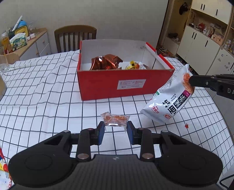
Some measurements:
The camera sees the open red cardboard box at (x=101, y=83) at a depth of 27.3 cm.
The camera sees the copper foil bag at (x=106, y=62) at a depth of 29.3 cm.
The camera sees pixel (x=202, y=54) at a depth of 156.1 cm.
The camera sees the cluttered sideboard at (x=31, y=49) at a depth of 58.0 cm.
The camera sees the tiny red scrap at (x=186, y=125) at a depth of 28.9 cm.
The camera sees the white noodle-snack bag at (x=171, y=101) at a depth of 19.4 cm.
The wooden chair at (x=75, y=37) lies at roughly 97.6 cm from the camera.
